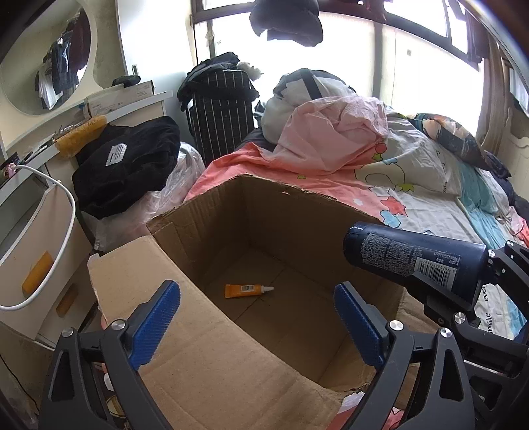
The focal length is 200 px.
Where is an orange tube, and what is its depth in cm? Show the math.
Location: (232, 290)
Endpoints: (224, 291), (267, 291)
Span in pixels = 267 - 224 = 43 px
True span ~ 6.8 cm
Distance = focal length * true span / span in pixels = 200 * 6.8 / 43 = 31.6 cm
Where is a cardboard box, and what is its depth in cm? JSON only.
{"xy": [274, 360], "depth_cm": 10.9}
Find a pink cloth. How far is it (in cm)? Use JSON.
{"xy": [326, 133], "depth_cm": 52.0}
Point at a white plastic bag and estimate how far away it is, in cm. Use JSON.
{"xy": [116, 230], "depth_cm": 30.7}
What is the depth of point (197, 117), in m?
0.820
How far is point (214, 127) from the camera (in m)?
0.860
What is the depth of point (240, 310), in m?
0.290
